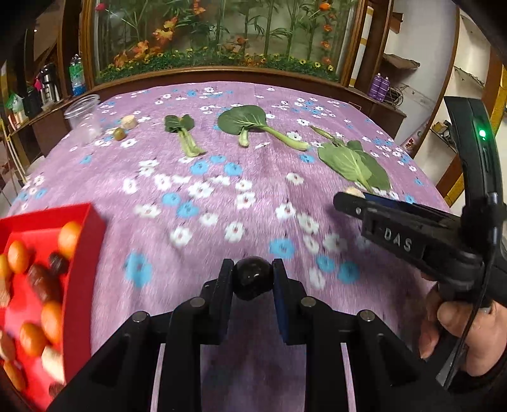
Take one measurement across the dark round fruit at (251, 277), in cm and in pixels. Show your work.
Real size ≈ 2.4 cm
Opposite edges: (242, 259), (260, 294)
Apparent size = √((260 − 242)² + (294 − 259)²) = 39 px
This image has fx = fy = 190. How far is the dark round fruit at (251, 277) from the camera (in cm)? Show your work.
Depth = focal length × real size / apparent size = 190 × 2.4 / 39 = 11.7 cm
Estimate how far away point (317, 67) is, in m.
1.012
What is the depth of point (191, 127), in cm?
29.6
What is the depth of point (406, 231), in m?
0.076
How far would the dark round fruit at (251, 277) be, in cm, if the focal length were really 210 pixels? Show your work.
Depth = focal length × real size / apparent size = 210 × 2.4 / 39 = 12.9 cm
